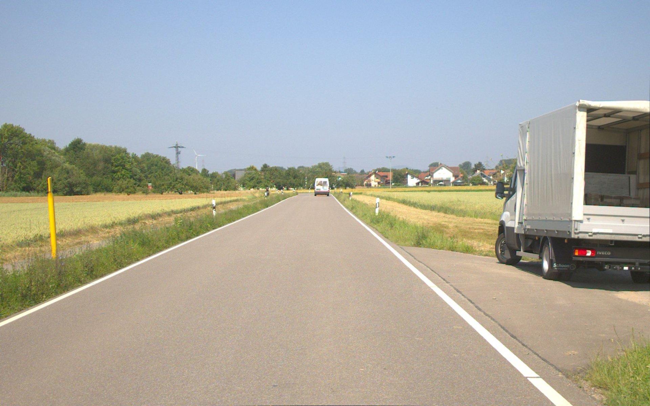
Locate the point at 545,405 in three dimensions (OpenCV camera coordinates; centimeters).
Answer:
(155, 143, 806)

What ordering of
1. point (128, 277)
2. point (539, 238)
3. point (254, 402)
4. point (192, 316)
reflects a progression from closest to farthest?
point (254, 402), point (192, 316), point (128, 277), point (539, 238)

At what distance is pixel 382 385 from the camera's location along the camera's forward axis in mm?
8765

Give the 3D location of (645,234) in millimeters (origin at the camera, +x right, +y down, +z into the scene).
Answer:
(4932, 537, 17710)

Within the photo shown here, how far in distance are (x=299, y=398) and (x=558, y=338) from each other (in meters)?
4.19

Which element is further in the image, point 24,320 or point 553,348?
point 24,320

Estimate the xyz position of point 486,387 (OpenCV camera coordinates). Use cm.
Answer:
(121, 139, 859)

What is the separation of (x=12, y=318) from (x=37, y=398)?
6.24 metres

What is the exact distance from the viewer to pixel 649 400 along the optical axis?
791cm

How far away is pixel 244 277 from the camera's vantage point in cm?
1894

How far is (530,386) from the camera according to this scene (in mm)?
8842

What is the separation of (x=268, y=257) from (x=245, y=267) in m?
2.91

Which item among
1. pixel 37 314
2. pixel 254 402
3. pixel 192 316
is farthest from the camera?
pixel 37 314

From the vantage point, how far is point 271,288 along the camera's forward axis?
16.6 m

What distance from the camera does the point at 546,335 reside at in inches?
465

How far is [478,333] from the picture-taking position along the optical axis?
38.4ft

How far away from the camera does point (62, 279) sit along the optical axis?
58.1 ft

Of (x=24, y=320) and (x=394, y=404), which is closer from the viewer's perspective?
(x=394, y=404)

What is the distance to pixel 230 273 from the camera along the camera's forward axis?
19619 millimetres

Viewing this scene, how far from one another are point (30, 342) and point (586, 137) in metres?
9.46

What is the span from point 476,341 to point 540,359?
117 centimetres

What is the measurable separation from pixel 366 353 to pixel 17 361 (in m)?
3.14

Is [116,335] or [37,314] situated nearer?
[116,335]
